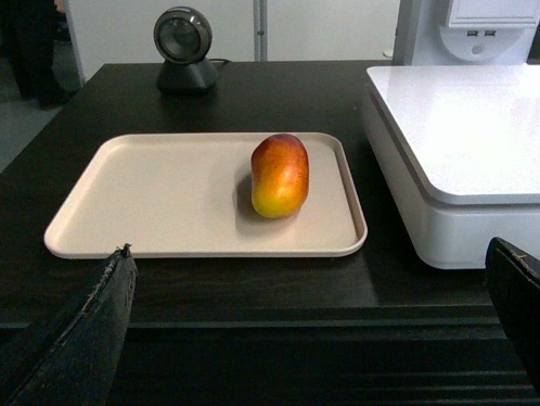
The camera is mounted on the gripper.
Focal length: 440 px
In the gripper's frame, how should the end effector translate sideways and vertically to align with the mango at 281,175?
Right: 0.4 cm and down: 16.1 cm.
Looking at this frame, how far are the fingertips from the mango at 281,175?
32.1 cm.
